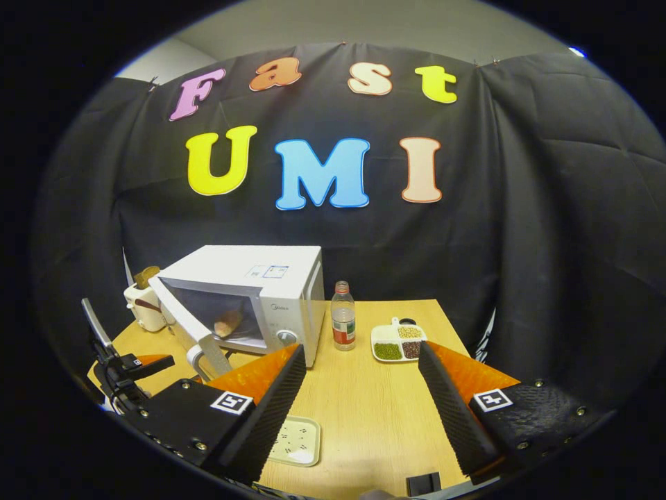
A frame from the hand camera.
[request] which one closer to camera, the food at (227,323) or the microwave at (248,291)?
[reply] the microwave
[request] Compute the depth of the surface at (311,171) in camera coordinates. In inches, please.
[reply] 30.6 in
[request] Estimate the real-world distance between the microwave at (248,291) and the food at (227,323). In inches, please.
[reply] 8.7 in
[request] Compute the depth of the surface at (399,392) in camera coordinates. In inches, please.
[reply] 14.6 in
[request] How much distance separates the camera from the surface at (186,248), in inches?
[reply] 33.2 in
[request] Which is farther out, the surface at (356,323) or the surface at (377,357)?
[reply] the surface at (356,323)
